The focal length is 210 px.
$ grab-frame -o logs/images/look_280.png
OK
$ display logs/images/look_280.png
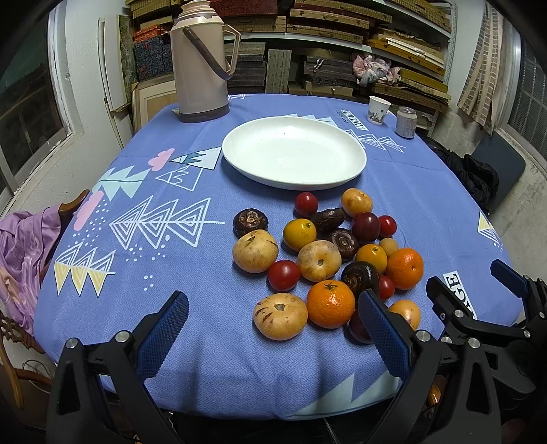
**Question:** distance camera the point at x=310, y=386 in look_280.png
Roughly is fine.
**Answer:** Roughly 147 mm from the viewpoint.

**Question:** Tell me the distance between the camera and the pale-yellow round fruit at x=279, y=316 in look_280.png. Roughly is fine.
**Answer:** Estimated at 162 mm.

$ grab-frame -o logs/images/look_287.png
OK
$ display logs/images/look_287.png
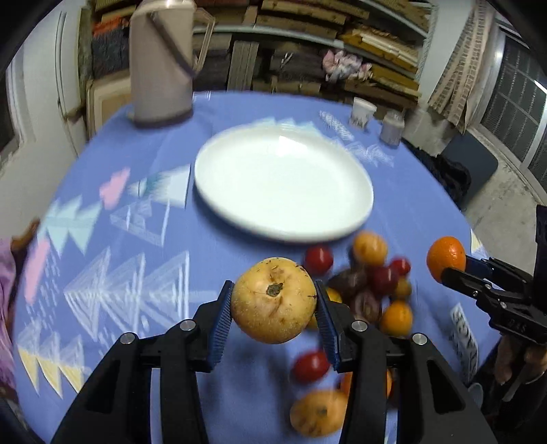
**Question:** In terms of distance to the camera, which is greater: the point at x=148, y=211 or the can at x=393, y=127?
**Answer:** That would be the can at x=393, y=127.

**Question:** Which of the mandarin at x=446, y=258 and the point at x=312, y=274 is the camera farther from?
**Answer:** It would be the point at x=312, y=274.

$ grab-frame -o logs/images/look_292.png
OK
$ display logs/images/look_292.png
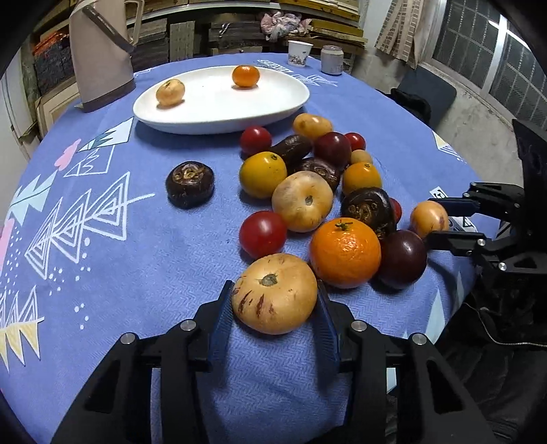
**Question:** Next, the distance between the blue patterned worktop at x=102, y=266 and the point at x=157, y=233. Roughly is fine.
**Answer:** Roughly 56 mm.

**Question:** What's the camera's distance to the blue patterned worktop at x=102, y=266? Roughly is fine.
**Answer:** Roughly 122 mm from the viewpoint.

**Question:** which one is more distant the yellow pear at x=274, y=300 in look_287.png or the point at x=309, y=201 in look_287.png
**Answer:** The point at x=309, y=201 in look_287.png sits farther back.

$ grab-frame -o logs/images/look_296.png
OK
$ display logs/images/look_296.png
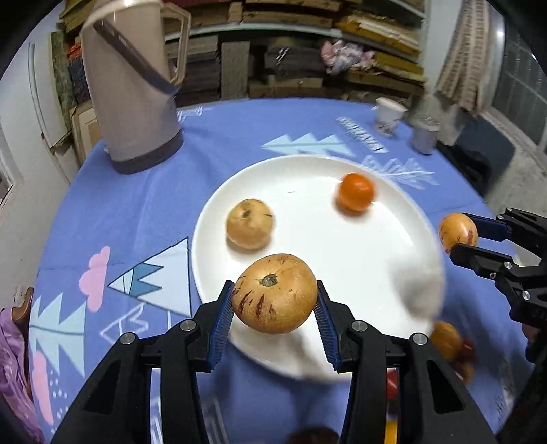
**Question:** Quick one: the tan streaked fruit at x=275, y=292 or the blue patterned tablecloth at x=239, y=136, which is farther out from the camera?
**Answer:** The blue patterned tablecloth is deeper.

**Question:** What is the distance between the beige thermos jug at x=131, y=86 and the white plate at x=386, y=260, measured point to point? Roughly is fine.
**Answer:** The distance is about 413 mm.

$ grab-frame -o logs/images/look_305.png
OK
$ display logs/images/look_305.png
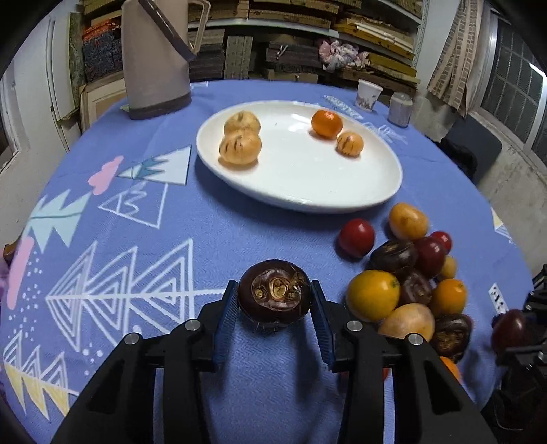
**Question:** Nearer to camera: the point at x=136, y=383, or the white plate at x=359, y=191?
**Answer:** The point at x=136, y=383 is nearer the lens.

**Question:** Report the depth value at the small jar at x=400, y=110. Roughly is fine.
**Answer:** That's 416 mm.

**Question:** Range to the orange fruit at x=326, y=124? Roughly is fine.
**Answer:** Approximately 271 mm.

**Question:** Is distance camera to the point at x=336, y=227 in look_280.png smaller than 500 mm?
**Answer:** Yep.

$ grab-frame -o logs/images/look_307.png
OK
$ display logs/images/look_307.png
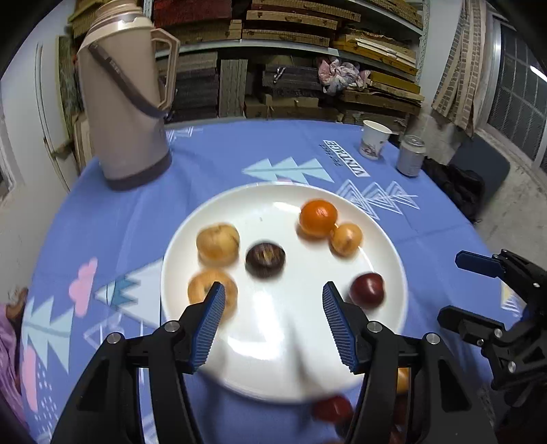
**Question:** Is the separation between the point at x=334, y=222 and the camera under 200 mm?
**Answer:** Nope.

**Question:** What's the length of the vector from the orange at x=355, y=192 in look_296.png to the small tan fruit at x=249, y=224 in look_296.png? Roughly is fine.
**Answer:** Looks like 123 mm.

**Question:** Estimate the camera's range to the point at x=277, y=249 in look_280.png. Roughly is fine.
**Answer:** 211 mm.

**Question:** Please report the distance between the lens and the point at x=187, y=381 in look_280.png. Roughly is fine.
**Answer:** About 144 mm from the camera.

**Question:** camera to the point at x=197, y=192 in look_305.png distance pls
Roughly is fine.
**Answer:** The camera is 205 mm from the point at x=197, y=192 in look_305.png.

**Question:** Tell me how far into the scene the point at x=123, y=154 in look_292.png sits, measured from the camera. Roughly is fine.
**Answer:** Its depth is about 196 mm.

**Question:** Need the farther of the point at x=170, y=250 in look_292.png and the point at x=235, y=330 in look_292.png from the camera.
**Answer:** the point at x=170, y=250 in look_292.png

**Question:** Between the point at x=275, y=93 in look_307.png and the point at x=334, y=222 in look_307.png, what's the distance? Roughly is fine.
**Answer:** 1211 mm

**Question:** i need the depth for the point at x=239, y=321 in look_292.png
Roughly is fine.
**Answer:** 116 mm or so.

